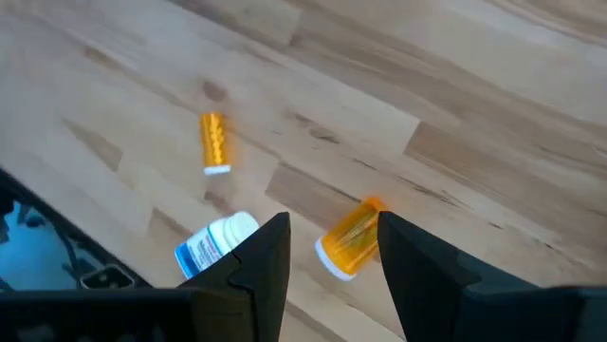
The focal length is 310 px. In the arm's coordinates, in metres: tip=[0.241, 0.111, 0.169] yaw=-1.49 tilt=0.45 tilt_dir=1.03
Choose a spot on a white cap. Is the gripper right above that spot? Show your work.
White cap: at (342, 275)
Going straight down, the gripper lands at: (395, 173)
Offset right in the image ≈ -0.036 m
Offset up in the image ≈ -0.084 m
Image right, in the arm's axes = (cos(yaw), sin(yaw)) = (cos(-1.49), sin(-1.49)) = (0.081, -0.997)
Image up, in the arm's axes = (-sin(yaw), cos(yaw)) = (0.997, 0.081)
Move = offset right × image right + offset up × image up = -0.036 × (0.081, -0.997) + (-0.084) × (0.997, 0.081) = (-0.087, 0.029) m
Goal = tip + move = (0.241, 0.111) + (-0.087, 0.029) = (0.154, 0.140) m
Distance to move = √((-0.087)² + 0.029²) = 0.092 m
Lined up (within 0.02 m)? 0.092 ≥ 0.02, so no
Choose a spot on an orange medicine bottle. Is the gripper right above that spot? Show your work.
Orange medicine bottle: at (346, 247)
Going straight down, the gripper lands at: (395, 173)
Offset right in the image ≈ -0.034 m
Offset up in the image ≈ -0.060 m
Image right, in the arm's axes = (cos(yaw), sin(yaw)) = (cos(-1.49), sin(-1.49)) = (0.081, -0.997)
Image up, in the arm's axes = (-sin(yaw), cos(yaw)) = (0.997, 0.081)
Move = offset right × image right + offset up × image up = -0.034 × (0.081, -0.997) + (-0.060) × (0.997, 0.081) = (-0.063, 0.029) m
Goal = tip + move = (0.241, 0.111) + (-0.063, 0.029) = (0.178, 0.140) m
Distance to move = √((-0.063)² + 0.029²) = 0.069 m
Lined up (within 0.02 m)? 0.069 ≥ 0.02, so no
